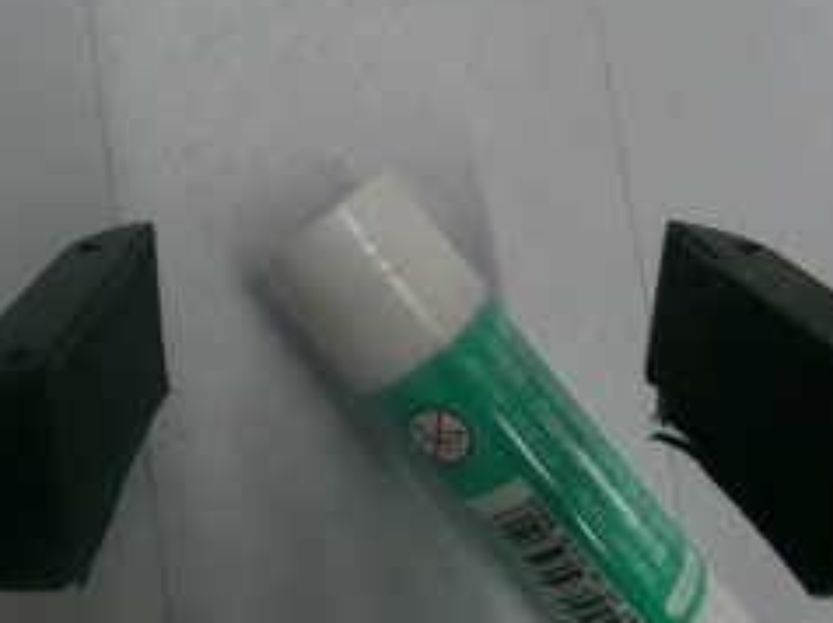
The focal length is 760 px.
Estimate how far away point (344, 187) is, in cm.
13.9
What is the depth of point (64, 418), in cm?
6.9
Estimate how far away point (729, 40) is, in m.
0.15
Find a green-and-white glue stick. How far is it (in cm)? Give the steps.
Location: (509, 432)
Endpoints: (453, 500), (572, 403)
Apparent span = √((572 − 453)² + (500 − 403)²) = 154 px
Real span ≈ 2.4 cm
Depth = focal length × real span ÷ apparent span = 760 × 2.4 ÷ 154 = 11.8 cm
